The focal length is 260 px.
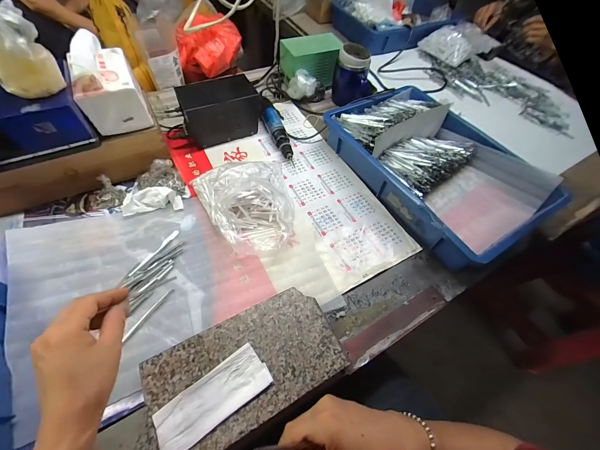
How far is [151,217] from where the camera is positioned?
0.494 m

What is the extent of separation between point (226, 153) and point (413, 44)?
2.926 feet

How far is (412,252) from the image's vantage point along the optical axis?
1.567 feet

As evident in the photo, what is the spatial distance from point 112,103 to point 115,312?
1.145 ft

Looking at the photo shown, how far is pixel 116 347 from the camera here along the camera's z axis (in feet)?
0.849

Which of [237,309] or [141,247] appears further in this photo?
[141,247]

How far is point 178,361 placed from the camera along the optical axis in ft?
1.109

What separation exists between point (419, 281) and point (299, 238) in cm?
22.8

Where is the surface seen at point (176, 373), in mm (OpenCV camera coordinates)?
(-157, 189, 330)

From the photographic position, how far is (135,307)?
1.296ft

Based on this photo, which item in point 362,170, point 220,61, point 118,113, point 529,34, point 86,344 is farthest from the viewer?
point 529,34

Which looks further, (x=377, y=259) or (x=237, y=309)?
(x=377, y=259)

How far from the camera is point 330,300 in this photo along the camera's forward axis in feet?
1.371

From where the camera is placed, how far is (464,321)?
1032 millimetres

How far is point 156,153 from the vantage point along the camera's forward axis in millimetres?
527

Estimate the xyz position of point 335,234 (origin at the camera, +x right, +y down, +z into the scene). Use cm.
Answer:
(6.9, 1.9, 50.0)

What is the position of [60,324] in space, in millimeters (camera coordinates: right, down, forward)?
(-217, 90, 235)

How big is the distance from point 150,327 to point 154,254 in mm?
123

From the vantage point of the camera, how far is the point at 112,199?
502 millimetres

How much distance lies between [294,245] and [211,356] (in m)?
0.221

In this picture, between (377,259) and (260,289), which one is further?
(377,259)

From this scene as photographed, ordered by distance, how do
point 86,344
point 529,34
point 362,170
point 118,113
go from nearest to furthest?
point 86,344 < point 118,113 < point 362,170 < point 529,34

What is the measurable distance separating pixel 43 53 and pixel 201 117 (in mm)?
258
